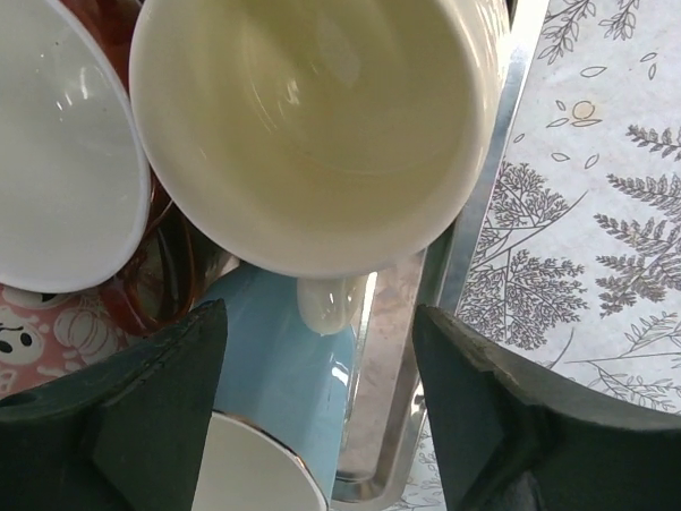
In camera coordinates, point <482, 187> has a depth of eight inches.
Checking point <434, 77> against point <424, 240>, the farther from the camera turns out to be point <434, 77>.
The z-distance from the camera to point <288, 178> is seven inches.
